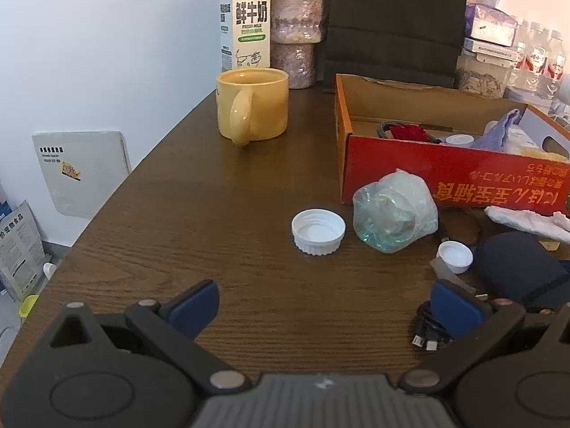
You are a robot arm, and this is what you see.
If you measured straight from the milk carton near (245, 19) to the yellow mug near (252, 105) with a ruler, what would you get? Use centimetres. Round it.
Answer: Somewhere around 23 centimetres.
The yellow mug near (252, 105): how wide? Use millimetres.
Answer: The yellow mug near (252, 105): about 92 millimetres.
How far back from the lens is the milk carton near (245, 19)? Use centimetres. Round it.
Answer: It's roughly 50 centimetres from the lens.
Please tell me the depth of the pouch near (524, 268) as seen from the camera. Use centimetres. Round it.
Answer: Close to 22 centimetres.
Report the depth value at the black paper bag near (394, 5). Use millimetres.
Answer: The depth is 529 millimetres.
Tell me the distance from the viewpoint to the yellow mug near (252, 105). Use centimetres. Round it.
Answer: The yellow mug near (252, 105) sits about 38 centimetres away.
